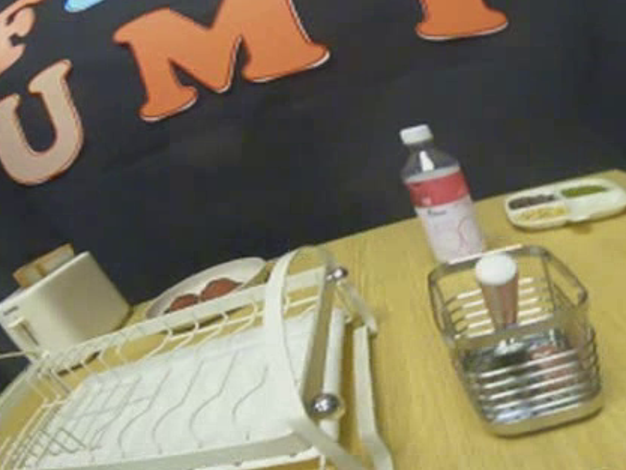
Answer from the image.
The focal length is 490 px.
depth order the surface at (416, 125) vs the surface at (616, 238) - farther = the surface at (416, 125)
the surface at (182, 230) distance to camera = 84.9 centimeters
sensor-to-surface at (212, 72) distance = 74.8 centimeters
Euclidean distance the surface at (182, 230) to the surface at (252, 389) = 49.4 centimeters
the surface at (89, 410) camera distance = 51.6 centimeters
